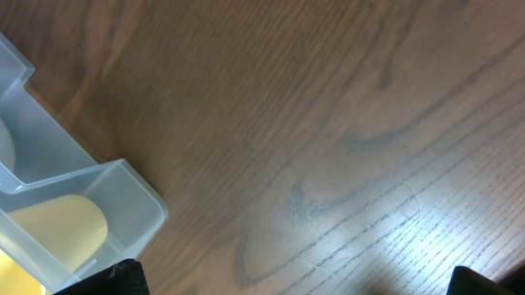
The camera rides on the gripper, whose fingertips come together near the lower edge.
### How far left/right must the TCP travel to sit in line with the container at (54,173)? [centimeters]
22.6 centimeters left

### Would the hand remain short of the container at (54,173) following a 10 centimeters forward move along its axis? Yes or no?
yes

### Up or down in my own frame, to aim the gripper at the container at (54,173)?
down

